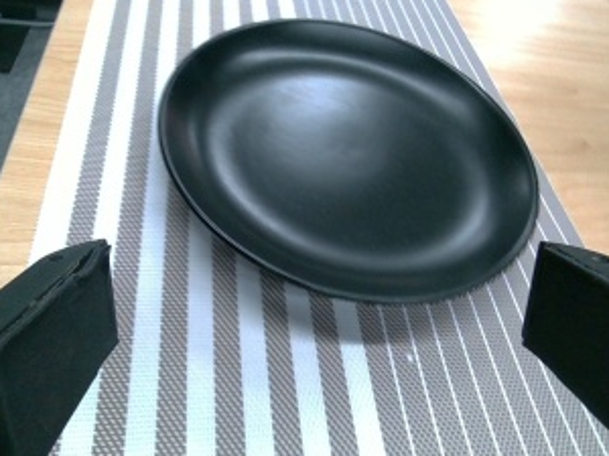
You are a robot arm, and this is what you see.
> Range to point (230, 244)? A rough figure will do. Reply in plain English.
Somewhere near 7 inches.
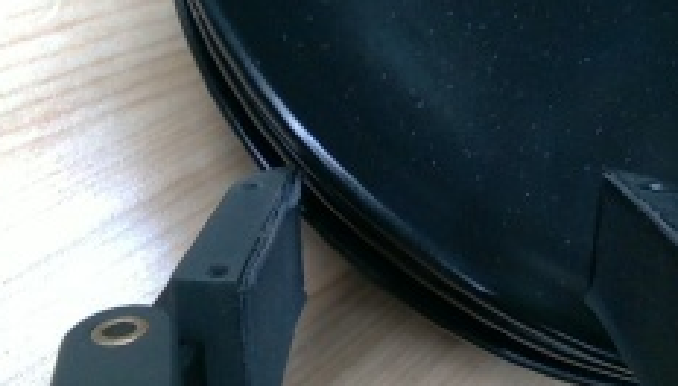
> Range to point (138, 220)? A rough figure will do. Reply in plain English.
Somewhere near 5 inches.
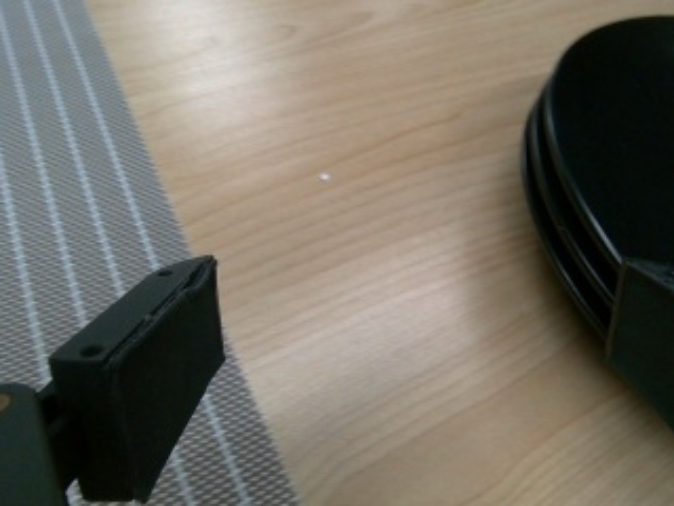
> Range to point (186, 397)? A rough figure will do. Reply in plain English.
Somewhere near 3 inches.
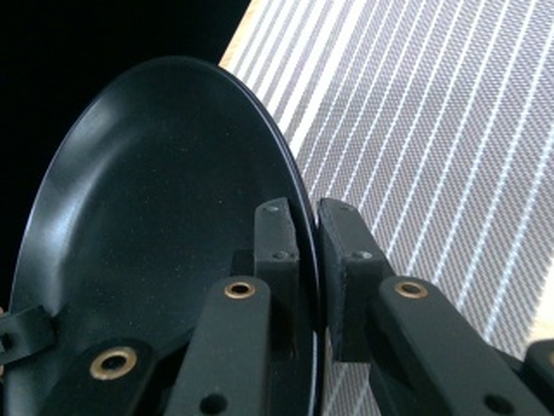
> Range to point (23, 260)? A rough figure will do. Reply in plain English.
Somewhere near 9 inches.
